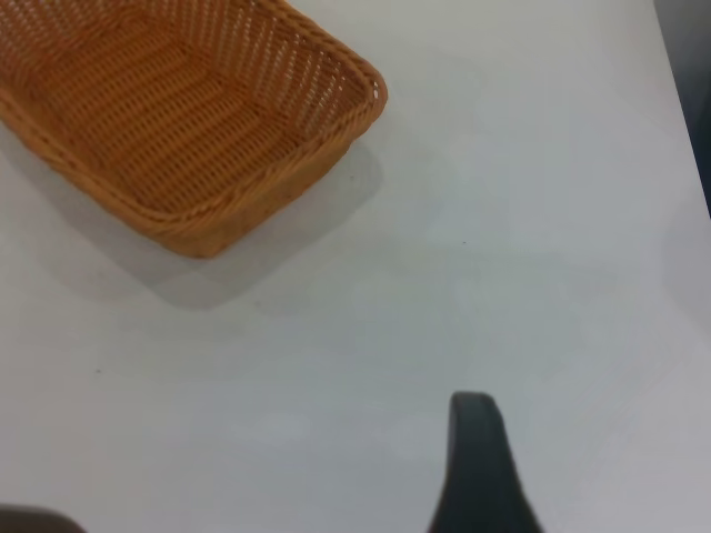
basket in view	yes
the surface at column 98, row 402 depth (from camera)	42.5 cm
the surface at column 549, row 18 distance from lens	65.0 cm
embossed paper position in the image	embossed paper not found
